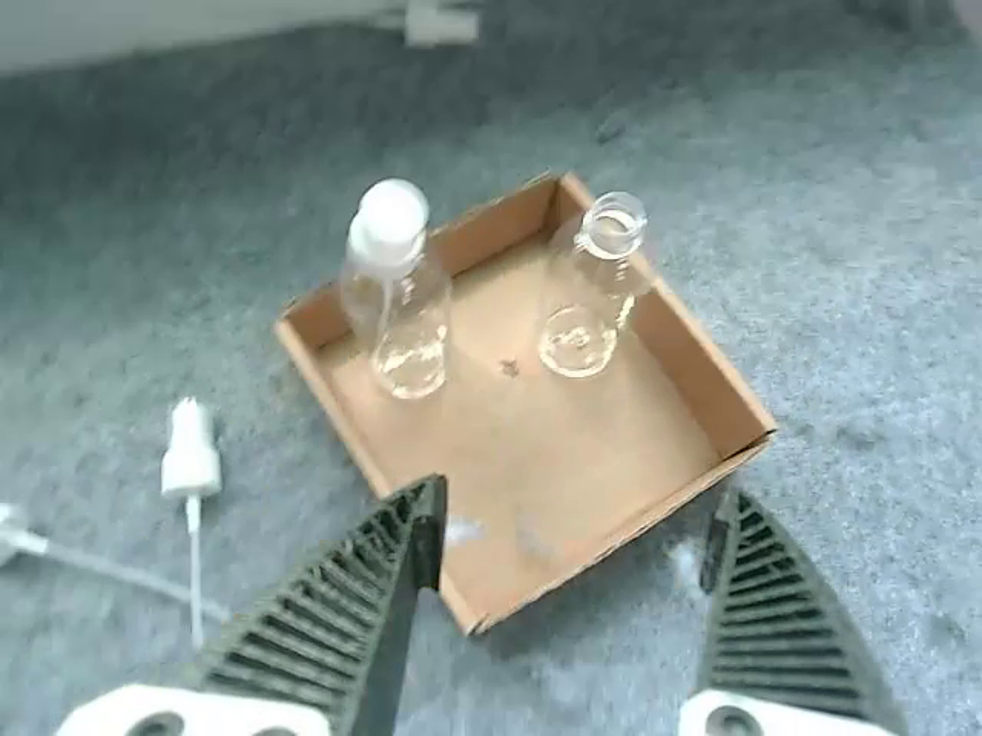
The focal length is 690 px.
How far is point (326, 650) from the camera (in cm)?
8.8
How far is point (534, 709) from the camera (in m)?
0.278
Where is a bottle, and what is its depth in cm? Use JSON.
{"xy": [393, 284], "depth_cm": 23.5}
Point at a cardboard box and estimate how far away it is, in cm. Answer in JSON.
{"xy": [560, 466], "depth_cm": 31.4}
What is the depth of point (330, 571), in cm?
10.0
